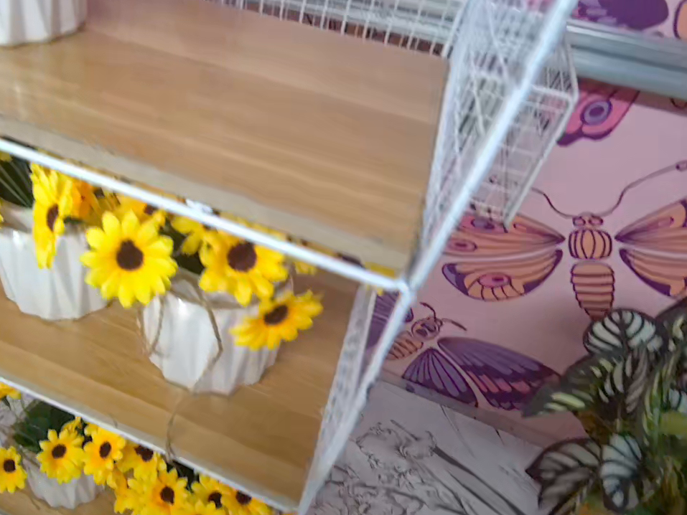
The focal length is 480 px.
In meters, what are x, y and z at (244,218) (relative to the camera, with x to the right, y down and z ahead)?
(-0.034, -0.012, 0.161)

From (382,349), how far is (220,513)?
8.49 inches

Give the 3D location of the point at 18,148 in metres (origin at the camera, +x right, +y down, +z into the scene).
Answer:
(-0.120, -0.039, 0.160)

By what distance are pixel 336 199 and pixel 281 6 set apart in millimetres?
372

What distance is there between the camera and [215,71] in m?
0.225

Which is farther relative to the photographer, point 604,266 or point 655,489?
point 604,266

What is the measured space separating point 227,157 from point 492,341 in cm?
54.0

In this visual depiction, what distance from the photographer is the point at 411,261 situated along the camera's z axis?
0.528 ft

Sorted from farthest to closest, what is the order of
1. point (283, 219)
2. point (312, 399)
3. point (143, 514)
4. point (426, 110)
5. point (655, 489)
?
1. point (655, 489)
2. point (143, 514)
3. point (312, 399)
4. point (426, 110)
5. point (283, 219)

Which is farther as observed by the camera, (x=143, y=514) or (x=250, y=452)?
(x=143, y=514)

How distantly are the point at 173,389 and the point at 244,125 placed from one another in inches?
6.34

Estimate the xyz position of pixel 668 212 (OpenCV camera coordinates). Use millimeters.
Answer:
(280, -33, 541)

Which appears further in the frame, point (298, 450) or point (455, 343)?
point (455, 343)

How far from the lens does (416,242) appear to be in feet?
0.540

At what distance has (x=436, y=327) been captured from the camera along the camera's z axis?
656 mm

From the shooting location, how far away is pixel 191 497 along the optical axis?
325mm

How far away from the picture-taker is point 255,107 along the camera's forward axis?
0.675 feet

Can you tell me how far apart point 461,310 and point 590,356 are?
208 millimetres

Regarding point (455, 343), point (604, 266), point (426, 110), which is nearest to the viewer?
point (426, 110)

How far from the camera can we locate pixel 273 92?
0.221 m

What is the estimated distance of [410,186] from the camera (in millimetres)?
187

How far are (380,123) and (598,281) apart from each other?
44.4cm

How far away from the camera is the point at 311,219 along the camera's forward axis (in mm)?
158
